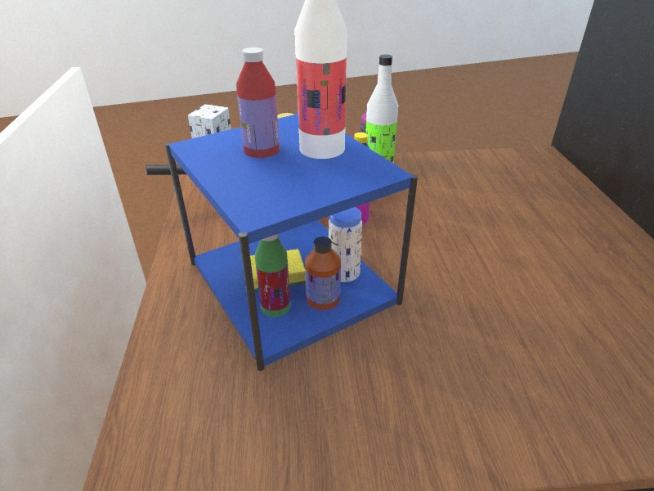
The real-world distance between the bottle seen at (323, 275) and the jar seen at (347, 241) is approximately 82 mm.
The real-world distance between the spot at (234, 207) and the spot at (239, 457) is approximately 339 mm.
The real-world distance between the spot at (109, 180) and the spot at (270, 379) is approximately 857 mm.
